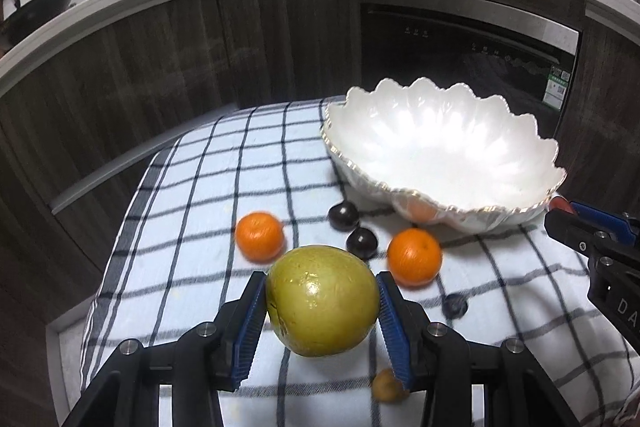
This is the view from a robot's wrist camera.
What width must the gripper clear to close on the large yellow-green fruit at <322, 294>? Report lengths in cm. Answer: 4.2
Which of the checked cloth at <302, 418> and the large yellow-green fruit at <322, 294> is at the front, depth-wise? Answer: large yellow-green fruit
